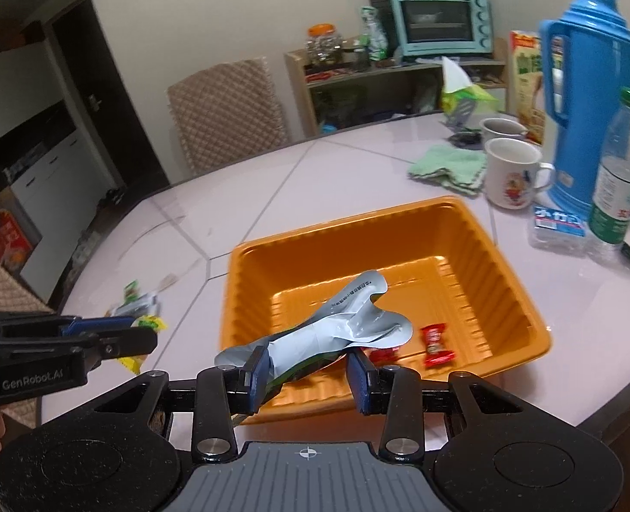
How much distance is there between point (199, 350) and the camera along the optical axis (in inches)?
13.95

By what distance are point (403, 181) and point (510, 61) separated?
1.107m

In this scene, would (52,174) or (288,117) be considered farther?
(52,174)

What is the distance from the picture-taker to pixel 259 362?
10.7 cm

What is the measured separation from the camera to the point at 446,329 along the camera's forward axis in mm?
304

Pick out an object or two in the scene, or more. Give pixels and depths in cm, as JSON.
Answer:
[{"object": "crumpled silver pouch", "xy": [338, 327], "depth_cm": 14.2}]

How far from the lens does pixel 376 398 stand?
9.1cm

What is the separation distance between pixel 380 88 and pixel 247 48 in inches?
26.00

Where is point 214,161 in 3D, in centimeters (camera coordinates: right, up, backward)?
(-42.6, 40.6, -128.7)

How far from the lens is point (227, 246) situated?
1.610 ft

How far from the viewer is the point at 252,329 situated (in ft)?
1.033

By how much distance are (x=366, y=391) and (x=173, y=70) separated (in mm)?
1575

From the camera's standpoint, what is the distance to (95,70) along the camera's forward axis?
215.2cm

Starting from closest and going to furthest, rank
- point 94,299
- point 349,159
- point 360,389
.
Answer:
point 360,389
point 94,299
point 349,159

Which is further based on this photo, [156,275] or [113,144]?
[113,144]

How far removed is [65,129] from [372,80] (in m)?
2.747

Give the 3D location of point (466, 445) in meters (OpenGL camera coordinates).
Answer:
(0.031, -0.038, -0.052)

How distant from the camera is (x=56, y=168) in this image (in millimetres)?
2002
